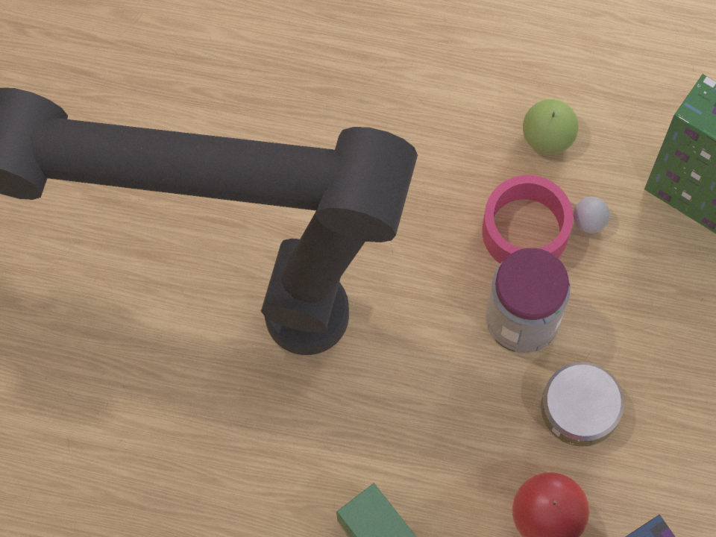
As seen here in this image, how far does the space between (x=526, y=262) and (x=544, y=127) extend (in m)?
0.200

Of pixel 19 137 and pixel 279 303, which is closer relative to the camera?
pixel 19 137

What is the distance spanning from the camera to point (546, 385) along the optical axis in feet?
5.899

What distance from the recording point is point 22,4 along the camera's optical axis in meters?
1.986

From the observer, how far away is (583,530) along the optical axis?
1736 mm

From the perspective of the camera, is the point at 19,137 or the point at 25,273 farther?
the point at 25,273

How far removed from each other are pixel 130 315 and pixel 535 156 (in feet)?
1.585

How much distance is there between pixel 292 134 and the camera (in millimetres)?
1929

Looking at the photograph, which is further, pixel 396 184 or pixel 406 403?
pixel 406 403

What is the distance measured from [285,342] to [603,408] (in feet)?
1.122

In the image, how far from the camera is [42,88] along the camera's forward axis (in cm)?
195.1

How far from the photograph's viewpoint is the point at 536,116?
187.6 cm

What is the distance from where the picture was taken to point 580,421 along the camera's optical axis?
5.845 ft

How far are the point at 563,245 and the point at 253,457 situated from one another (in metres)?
0.402

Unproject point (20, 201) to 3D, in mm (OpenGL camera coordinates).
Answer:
(-376, 74, -1906)

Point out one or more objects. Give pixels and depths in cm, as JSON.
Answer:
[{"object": "jar", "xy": [527, 300], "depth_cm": 172.8}, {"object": "can", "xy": [582, 404], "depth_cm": 178.7}]

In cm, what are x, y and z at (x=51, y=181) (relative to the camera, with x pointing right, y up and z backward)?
(-34.3, 9.7, -191.3)

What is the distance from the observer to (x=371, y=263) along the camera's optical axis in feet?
6.161
